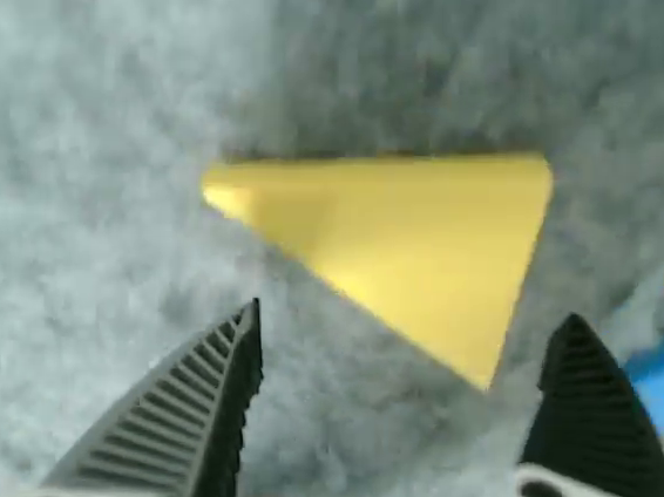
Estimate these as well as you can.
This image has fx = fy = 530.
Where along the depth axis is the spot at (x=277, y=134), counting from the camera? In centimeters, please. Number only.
9.8
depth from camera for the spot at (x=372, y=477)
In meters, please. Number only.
0.189
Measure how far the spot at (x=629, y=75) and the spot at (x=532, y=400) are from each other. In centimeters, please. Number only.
9.1
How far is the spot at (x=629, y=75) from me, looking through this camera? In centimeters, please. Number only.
8.4
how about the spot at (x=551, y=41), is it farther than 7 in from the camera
No.
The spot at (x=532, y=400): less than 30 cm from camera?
Yes.
